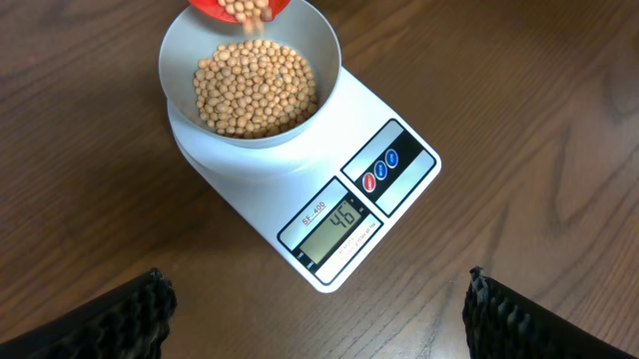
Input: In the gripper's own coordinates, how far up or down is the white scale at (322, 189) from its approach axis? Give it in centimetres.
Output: down by 5 centimetres
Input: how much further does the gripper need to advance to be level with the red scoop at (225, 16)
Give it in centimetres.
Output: 16 centimetres
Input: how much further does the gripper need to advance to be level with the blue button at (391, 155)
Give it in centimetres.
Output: 18 centimetres
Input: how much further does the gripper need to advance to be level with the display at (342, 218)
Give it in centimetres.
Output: 15 centimetres
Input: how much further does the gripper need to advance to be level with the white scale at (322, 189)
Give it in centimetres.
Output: 16 centimetres
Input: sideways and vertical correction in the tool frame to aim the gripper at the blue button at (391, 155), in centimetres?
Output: right by 6 centimetres, down by 3 centimetres
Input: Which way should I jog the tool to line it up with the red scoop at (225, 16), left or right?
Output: left
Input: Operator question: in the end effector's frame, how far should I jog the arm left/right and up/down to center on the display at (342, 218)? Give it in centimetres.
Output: right by 2 centimetres, down by 7 centimetres
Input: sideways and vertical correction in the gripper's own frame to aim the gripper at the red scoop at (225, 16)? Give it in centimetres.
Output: left by 6 centimetres, up by 8 centimetres
